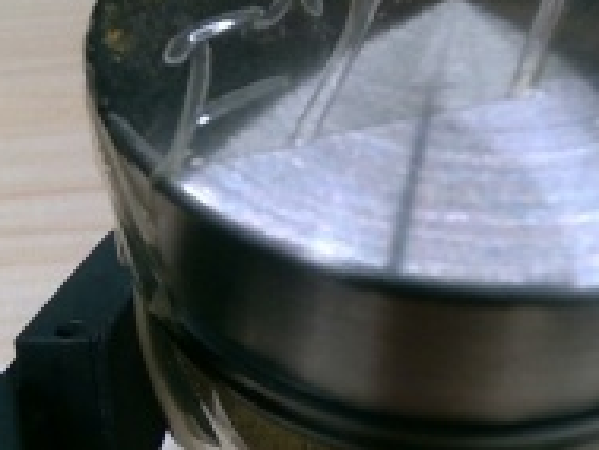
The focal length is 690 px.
From this vantage point, how far off is the spot at pixel [80, 435]?
A) 0.074 meters
B) 0.116 meters
A) 0.074 meters
Could you estimate how far the spot at pixel [42, 347] is from the camera?
A) 0.128 meters
B) 0.072 meters
B) 0.072 meters
How far back from the lens is the spot at pixel [115, 366]?
A) 0.075 meters
B) 0.111 meters
C) 0.247 meters
D) 0.166 meters
A) 0.075 meters
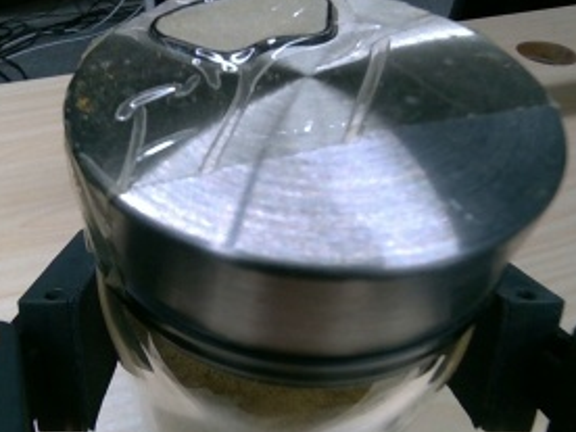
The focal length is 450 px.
From this vantage point, how far off is the spot at pixel [554, 410]?
A) 0.074 meters
B) 0.108 meters
A) 0.074 meters
Could you estimate how far the jar at pixel [307, 203] is from the camera?
A) 0.051 meters
B) 0.077 meters
A) 0.051 meters
How far back from the lens is the spot at pixel [574, 117]?
A) 0.320 meters
B) 0.178 meters
A) 0.320 meters
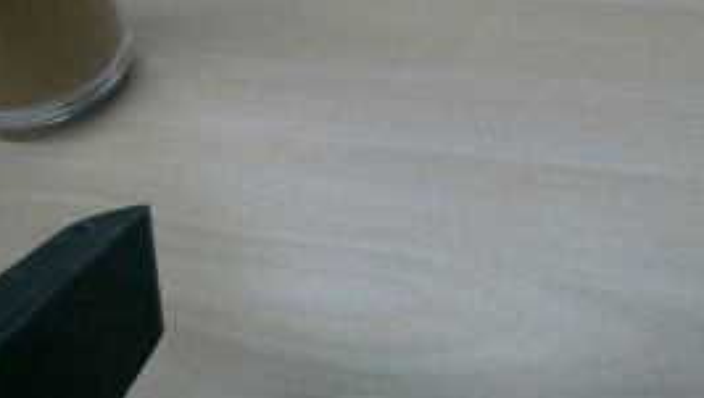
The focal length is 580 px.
From this vantage point, how far off is the spot at pixel [225, 285]?
A) 0.110 meters
B) 0.182 meters
C) 0.040 meters
D) 0.066 meters
A) 0.110 meters
Could you estimate how far the spot at pixel [270, 175] is from the camera?
A) 0.274 meters
B) 0.126 meters
C) 0.086 meters
D) 0.186 meters
B) 0.126 meters
How far back from the lens is the spot at pixel [431, 396]?
A) 0.093 meters
B) 0.043 meters
A) 0.093 meters
